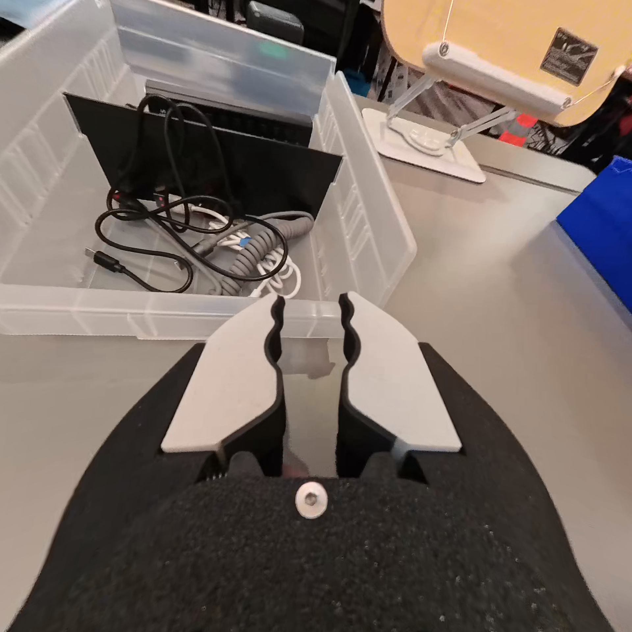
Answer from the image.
camera-to-surface at (122, 38) distance ... 25 cm
range to the black divider near (274, 185) ... 24 cm
extra camera distance the white stand near (424, 143) compared to the dark hub near (239, 116) ... 19 cm
how much farther the surface at (42, 223) is than the surface at (170, 455) ... 10 cm
range to the surface at (518, 258) ... 37 cm
nearer item, the surface at (188, 33) vs the surface at (618, 93) ... the surface at (188, 33)
camera-to-surface at (244, 95) distance ... 30 cm
est. distance the dark hub near (239, 116) to the white stand near (424, 143) ... 34 cm
